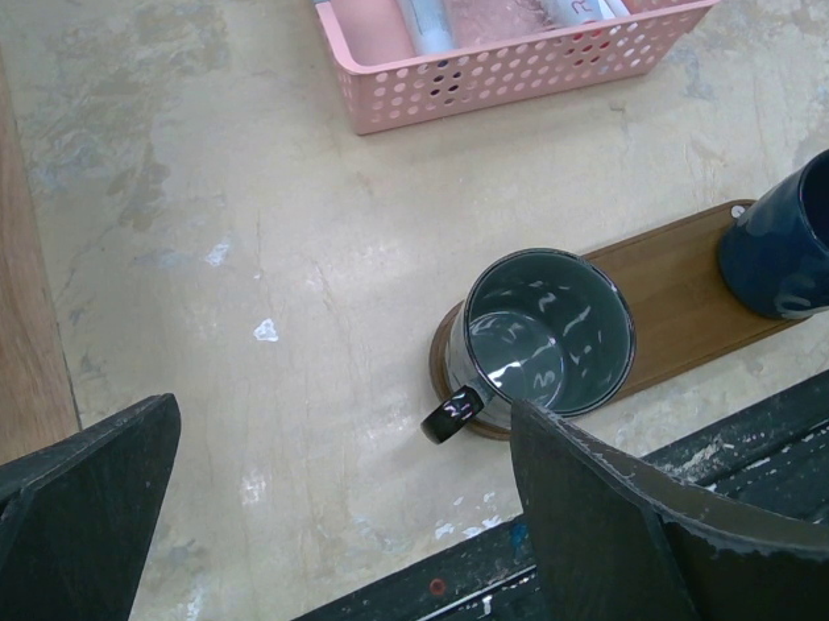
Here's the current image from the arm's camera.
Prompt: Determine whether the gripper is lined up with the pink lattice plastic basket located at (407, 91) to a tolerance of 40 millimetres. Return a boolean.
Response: false

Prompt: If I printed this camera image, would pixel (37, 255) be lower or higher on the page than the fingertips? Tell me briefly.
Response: In the camera image, pixel (37, 255) appears higher than the fingertips.

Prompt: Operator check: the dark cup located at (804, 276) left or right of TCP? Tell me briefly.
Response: Right, as far as I can tell.

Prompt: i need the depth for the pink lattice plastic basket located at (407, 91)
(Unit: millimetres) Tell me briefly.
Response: Depth: 408 millimetres.

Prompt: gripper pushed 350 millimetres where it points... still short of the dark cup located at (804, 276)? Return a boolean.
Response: false

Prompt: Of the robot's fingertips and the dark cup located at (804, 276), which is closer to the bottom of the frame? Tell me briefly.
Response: The robot's fingertips are nearer the bottom of the frame than the dark cup located at (804, 276).

